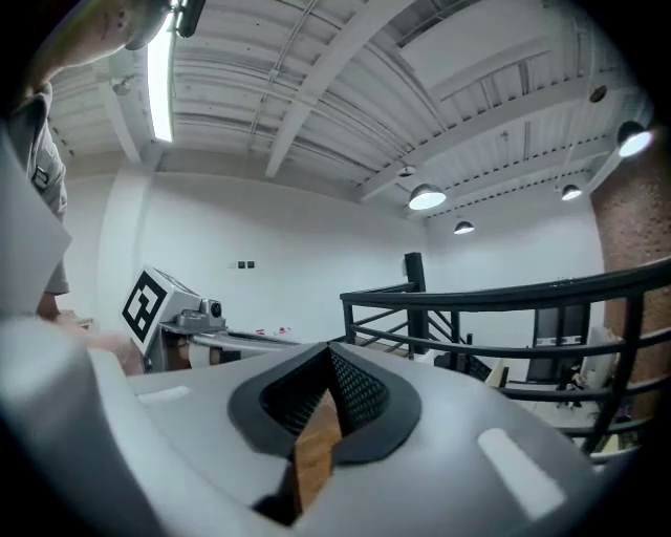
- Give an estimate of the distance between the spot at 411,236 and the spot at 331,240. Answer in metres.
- Estimated: 2.862 metres.
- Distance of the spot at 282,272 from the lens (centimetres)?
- Estimated at 221.8 centimetres.
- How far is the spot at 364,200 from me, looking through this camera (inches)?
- It's roughly 128.9 inches from the lens.
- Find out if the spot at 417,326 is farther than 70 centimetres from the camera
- yes
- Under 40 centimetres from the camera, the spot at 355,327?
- no
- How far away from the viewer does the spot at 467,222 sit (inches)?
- Approximately 126.4 inches.
